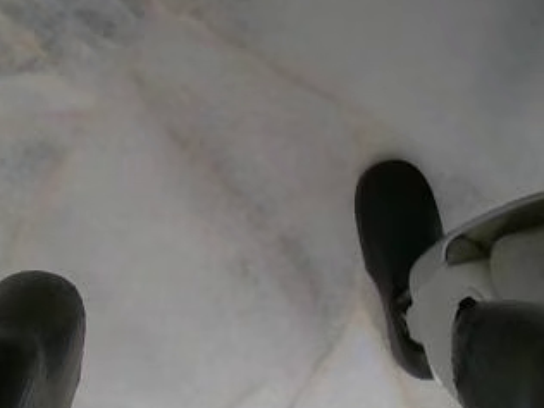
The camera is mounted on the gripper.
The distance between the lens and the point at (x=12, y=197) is 0.656 metres.
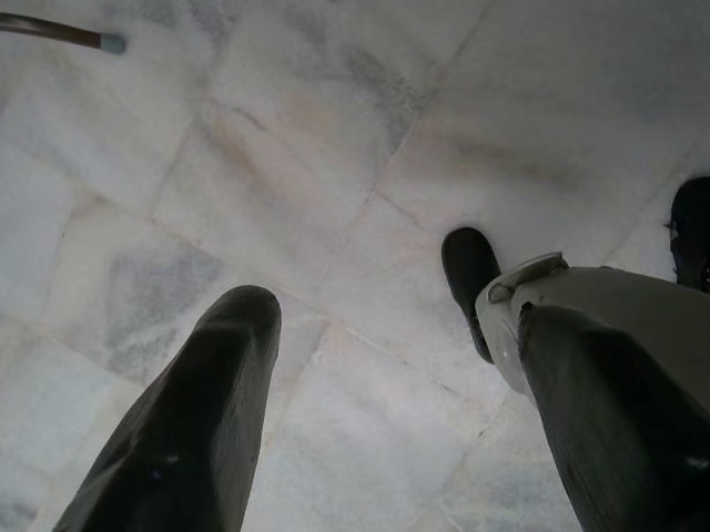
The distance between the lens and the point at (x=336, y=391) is 0.678 metres.
